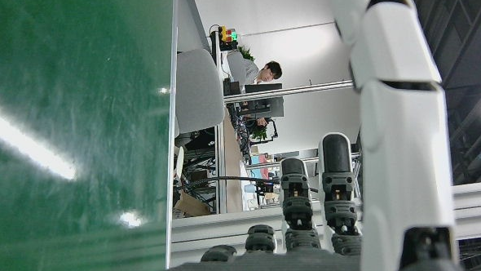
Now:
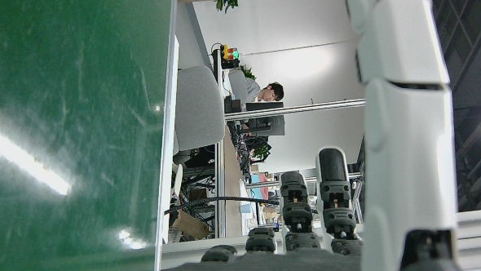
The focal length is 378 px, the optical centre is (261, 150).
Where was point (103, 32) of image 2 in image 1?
[116, 33]
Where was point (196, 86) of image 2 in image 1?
[195, 69]
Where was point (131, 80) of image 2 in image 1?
[141, 73]
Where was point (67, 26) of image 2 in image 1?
[89, 32]
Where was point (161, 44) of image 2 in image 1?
[164, 37]
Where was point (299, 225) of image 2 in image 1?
moved
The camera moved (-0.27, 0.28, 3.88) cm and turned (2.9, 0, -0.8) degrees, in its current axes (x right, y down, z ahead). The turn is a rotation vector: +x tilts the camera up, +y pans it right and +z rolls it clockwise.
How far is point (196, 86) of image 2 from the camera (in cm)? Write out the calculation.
In image 1: (195, 69)
Lens distortion: small
With the camera's turn undone = (195, 69) rotated by (-2.9, 0, 0.8) degrees = (197, 88)
Parallax in y = 88 − 86 = 2 px, too small to triangulate
Depth by eye ≈ 172.1 cm
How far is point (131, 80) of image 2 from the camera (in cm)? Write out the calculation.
In image 1: (141, 73)
Lens distortion: small
With the camera's turn undone = (141, 73) rotated by (-2.9, 0, 0.8) degrees = (143, 91)
Parallax in x = 143 − 131 = 12 px
Pixels from centre = 143 − 261 = -118 px
Depth = (focal length × move right − pixels from centre × move ahead) / parallax = (378 × (-0.27) − (-118) × 3.88) / 12 = (-102.06 − (-457.84)) / 12 = 355.78 / 12 = 29.6 cm
